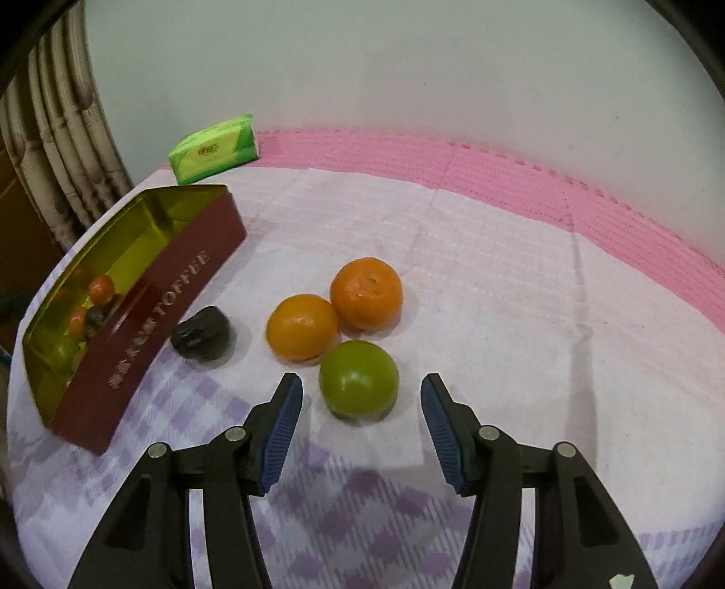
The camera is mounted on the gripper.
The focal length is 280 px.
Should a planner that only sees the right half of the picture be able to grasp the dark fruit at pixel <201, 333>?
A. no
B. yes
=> A
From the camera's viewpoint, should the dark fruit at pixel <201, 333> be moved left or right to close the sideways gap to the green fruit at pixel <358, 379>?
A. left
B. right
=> B
